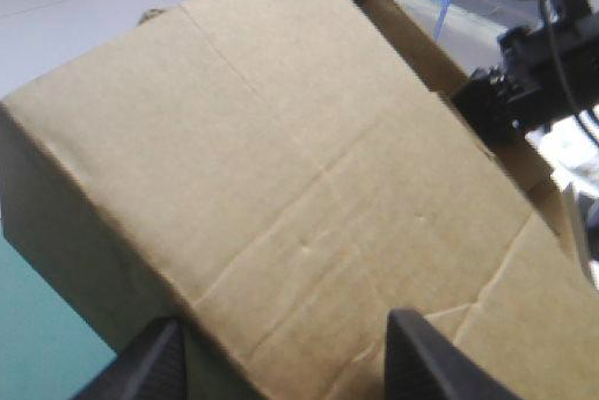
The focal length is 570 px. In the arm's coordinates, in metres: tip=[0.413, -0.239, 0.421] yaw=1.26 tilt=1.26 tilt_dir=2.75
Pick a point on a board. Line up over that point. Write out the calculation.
Board: pixel (297, 220)
Going straight down, the gripper lands at: (287, 354)
Offset right in the image ≈ 0.000 m
Offset up in the image ≈ 0.029 m
Image right, in the arm's axes = (cos(yaw), sin(yaw)) = (cos(1.26), sin(1.26)) = (0.306, 0.952)
Image up, in the arm's axes = (-sin(yaw), cos(yaw)) = (-0.952, 0.306)
Move = offset right · image right + offset up · image up = 0.000 · (0.306, 0.952) + 0.029 · (-0.952, 0.306) = (-0.028, 0.009) m
Goal = tip + move = (0.413, -0.239) + (-0.028, 0.009) = (0.385, -0.230) m
Length of the move = √((-0.028)² + 0.009²) = 0.029 m
Lined up before moving (within 0.02 m)? 0.029 ≥ 0.02, so no
